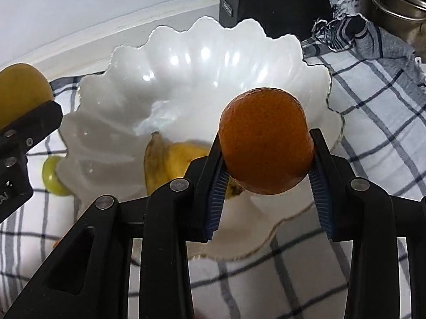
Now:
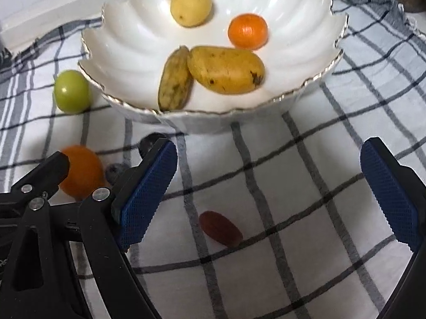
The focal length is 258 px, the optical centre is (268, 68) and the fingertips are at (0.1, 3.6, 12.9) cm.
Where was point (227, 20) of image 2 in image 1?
[214, 95]
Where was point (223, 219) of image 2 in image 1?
out of view
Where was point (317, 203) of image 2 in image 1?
[286, 315]
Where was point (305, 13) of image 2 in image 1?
[299, 94]
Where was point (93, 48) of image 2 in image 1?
[70, 141]
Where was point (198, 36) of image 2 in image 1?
[184, 112]
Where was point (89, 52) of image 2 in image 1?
[67, 148]
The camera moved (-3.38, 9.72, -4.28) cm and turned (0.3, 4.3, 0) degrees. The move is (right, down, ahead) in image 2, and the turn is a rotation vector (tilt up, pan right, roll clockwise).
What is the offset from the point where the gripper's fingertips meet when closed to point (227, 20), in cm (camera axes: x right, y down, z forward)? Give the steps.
In image 1: (214, 95)
Lens distortion: small
Corrected for the turn = (214, 95) rotated by (-0.3, -4.3, 0) degrees = (193, 97)
Parallax in y = 97 - 20 = 77 px
Pixels from centre = 97 - 68 = 29 px
Depth = (focal length * move down - pixels from centre * move ahead) / parallax = (258 * 9.72 - 29 * (-4.28)) / 77 = (2507.76 - (-124.12)) / 77 = 2631.88 / 77 = 34.2 cm
Right of the camera ~ -5.6 cm
Down from the camera ~ -6.5 cm
From the fingertips = (right, down, depth) - fingertips = (-5.6, -6.5, 34.2) - (0.1, 3.6, 12.9) = (-5.7, -10.1, 21.3) cm
Would closing now pinch that exact spot? no
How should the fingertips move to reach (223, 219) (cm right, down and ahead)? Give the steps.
In image 1: out of view, so can't triangulate
Depth ~ 15.7 cm
Right of the camera ~ -3.1 cm
Down from the camera ~ 10.6 cm
From the fingertips = (right, down, depth) - fingertips = (-3.1, 10.6, 15.7) - (0.1, 3.6, 12.9) = (-3.2, 7.0, 2.8) cm
Would closing now pinch that exact spot? no
